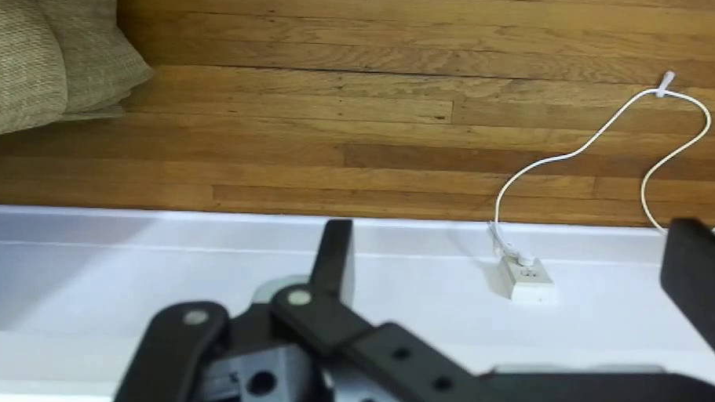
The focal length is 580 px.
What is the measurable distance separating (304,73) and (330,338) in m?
1.113

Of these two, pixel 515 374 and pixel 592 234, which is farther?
pixel 592 234

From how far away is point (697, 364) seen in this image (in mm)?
771

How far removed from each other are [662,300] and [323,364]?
101.6cm

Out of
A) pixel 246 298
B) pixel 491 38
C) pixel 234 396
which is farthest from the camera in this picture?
pixel 491 38

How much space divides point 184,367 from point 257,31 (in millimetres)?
1128

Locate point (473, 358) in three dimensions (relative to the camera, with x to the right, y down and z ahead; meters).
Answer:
(0.164, 0.221, 0.810)

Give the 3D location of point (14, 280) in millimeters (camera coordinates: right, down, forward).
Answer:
(-566, 130, 1004)

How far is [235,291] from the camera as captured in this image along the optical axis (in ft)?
3.202

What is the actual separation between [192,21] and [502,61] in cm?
62.4

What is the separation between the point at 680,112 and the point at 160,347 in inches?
50.15

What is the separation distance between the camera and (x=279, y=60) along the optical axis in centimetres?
116.6

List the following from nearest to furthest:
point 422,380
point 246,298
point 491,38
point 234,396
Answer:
point 422,380 < point 234,396 < point 246,298 < point 491,38

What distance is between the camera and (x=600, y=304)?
945mm

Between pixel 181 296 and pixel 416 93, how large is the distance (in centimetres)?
59.0

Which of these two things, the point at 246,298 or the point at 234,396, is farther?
the point at 246,298

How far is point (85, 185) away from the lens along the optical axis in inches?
50.32

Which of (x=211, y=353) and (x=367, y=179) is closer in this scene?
(x=211, y=353)

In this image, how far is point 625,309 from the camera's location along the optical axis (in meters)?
0.930

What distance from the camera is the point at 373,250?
1133mm

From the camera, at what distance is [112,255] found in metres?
1.093

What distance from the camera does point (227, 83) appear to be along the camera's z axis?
3.899ft

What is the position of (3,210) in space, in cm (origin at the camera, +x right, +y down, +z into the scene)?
(-75.6, 1.8, 129.1)
